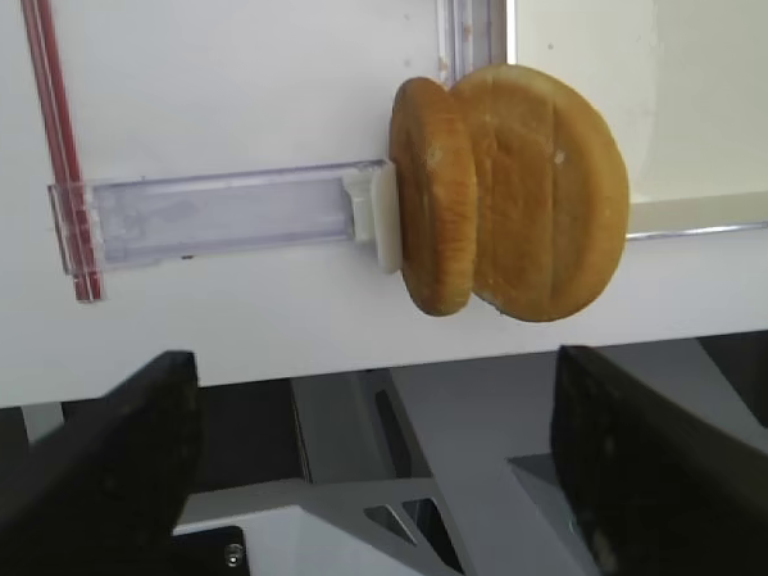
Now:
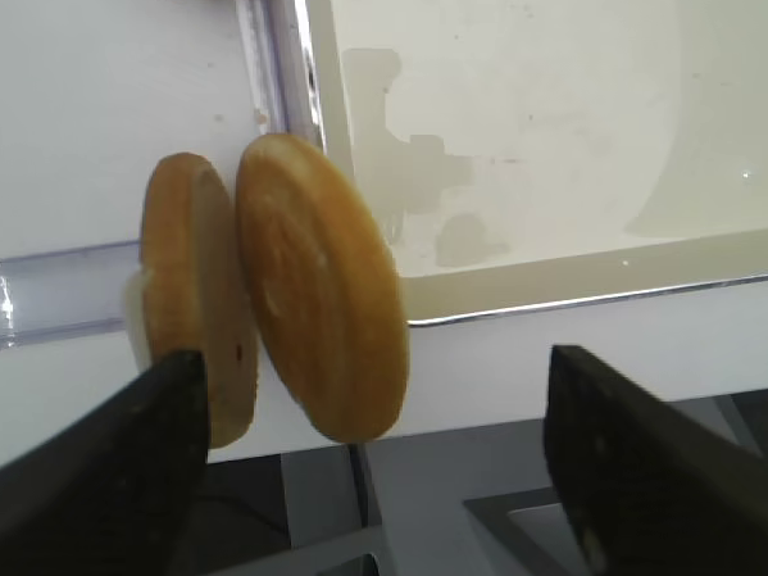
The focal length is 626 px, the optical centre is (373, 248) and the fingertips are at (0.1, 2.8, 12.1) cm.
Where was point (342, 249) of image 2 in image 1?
[587, 144]
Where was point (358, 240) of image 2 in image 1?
[602, 137]
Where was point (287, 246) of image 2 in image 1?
[506, 155]
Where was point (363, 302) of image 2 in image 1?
[604, 185]
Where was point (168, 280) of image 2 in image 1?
[457, 160]
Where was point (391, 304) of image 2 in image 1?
[625, 189]
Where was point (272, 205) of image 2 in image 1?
[492, 123]
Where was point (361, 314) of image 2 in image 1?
[601, 196]
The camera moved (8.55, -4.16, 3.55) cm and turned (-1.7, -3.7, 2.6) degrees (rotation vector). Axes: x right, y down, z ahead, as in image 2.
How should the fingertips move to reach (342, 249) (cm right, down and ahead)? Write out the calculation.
Match in image 1: (587, 144)
Lens distortion: small
Without the rotation = (587, 144) rotated by (1.7, 3.7, -2.6) degrees = (629, 111)
Disparity in x = 629 - 342 = 287 px
Pixels from centre = 629 - 373 = 256 px
Depth = (focal length * move right - pixels from centre * move ahead) / disparity = (626 * 8.55 - 256 * 3.55) / 287 = (5352.3 - 908.8) / 287 = 4443.5 / 287 = 15.5 cm
Right of the camera = (x - centre x) * depth / focal length = (342 - 373) * 15.5 / 626 = -0.8 cm
Down from the camera = (y - centre y) * depth / focal length = (249 - 248) * 15.5 / 626 = 0.0 cm
Offset = (right, down, depth) - fingertips = (-0.8, 0.0, 15.5) - (0.1, 2.8, 12.1) = (-0.9, -2.8, 3.4) cm
Between the fingers? no
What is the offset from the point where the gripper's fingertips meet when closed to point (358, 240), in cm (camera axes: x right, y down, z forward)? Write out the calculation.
Match in image 1: (602, 137)
Lens distortion: small
Without the rotation = (602, 137) rotated by (1.7, 3.7, -2.6) degrees = (645, 103)
Disparity in x = 645 - 358 = 287 px
Pixels from centre = 645 - 373 = 272 px
Depth = (focal length * move right - pixels from centre * move ahead) / disparity = (626 * 8.55 - 272 * 3.55) / 287 = (5352.3 - 965.6) / 287 = 4386.7 / 287 = 15.3 cm
Right of the camera = (x - centre x) * depth / focal length = (358 - 373) * 15.3 / 626 = -0.4 cm
Down from the camera = (y - centre y) * depth / focal length = (240 - 248) * 15.3 / 626 = -0.2 cm
Offset = (right, down, depth) - fingertips = (-0.4, -0.2, 15.3) - (0.1, 2.8, 12.1) = (-0.5, -3.0, 3.2) cm
Between the fingers? no
